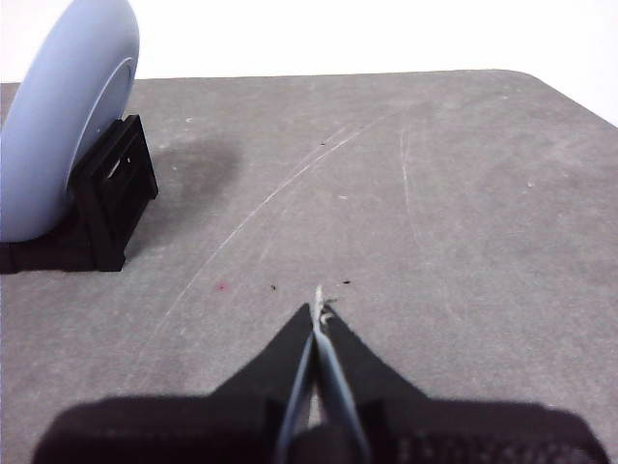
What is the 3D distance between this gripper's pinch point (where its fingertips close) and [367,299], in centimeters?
16.6

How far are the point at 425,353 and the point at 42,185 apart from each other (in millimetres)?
245

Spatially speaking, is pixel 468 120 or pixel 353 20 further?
pixel 353 20

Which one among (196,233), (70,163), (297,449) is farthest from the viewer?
(196,233)

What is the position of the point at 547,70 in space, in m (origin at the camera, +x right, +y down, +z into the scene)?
(0.390, -0.271, 0.738)

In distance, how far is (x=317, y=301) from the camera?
0.29 meters

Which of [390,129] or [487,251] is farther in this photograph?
[390,129]

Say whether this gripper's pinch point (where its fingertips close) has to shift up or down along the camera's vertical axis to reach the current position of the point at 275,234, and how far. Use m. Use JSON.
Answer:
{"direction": "up", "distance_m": 0.023}

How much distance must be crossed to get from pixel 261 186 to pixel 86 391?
23.7cm

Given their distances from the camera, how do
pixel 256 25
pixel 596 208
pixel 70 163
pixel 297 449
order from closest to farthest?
pixel 297 449 < pixel 70 163 < pixel 596 208 < pixel 256 25

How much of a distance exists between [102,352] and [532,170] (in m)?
0.41

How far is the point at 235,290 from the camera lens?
11.92 inches

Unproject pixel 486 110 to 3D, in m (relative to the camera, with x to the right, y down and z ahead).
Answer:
(0.227, -0.161, 0.585)

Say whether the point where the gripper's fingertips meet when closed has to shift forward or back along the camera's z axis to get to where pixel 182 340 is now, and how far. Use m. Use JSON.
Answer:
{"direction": "forward", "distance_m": 0.133}

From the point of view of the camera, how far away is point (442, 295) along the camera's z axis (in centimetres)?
29.7

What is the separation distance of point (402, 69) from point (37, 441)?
2.296 ft

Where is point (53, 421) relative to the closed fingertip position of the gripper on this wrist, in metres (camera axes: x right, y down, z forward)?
(-0.135, 0.072, 0.090)

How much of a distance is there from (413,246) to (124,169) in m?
0.23

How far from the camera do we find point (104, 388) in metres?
0.24

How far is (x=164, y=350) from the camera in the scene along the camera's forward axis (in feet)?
0.86

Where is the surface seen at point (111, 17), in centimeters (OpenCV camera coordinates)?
(-12.6, -13.0, 26.8)

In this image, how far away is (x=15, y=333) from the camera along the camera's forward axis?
271 mm

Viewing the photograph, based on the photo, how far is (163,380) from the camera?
0.24 meters

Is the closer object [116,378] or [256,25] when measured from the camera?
[116,378]

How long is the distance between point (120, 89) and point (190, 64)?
422 millimetres

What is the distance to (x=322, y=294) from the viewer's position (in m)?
0.30

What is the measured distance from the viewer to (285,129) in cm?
53.8
